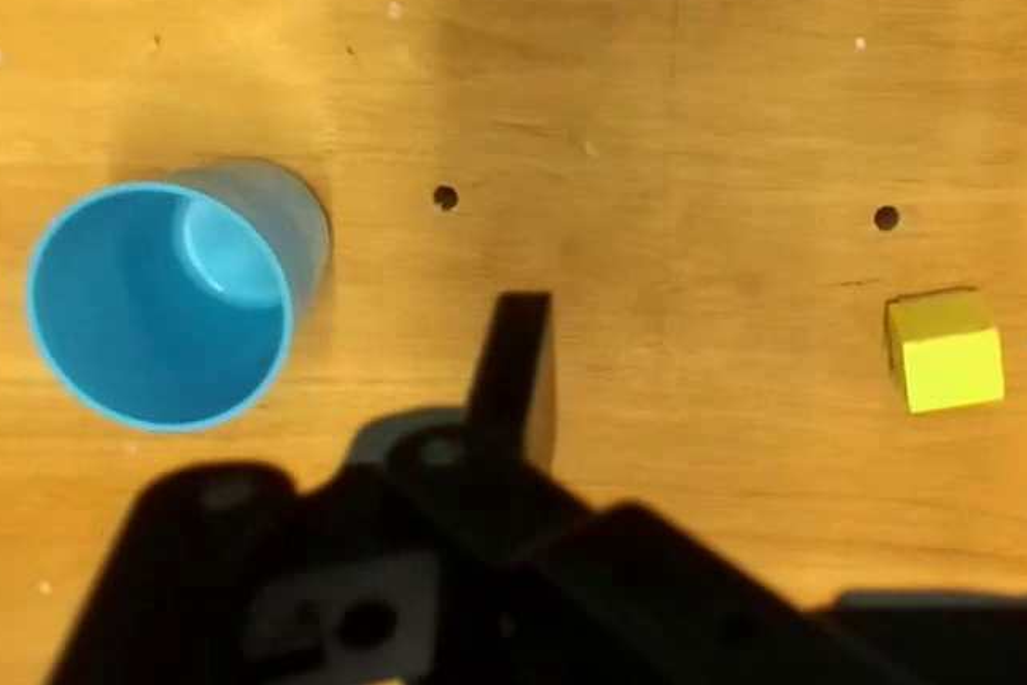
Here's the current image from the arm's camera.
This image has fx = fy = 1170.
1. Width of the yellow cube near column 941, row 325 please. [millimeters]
Close to 38 mm.
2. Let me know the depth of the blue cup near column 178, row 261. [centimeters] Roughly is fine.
It's about 43 cm away.
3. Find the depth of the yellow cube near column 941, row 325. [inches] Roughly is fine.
The yellow cube near column 941, row 325 sits about 16 in away.
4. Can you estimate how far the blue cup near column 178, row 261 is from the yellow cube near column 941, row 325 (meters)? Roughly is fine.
I'd say 0.28 m.
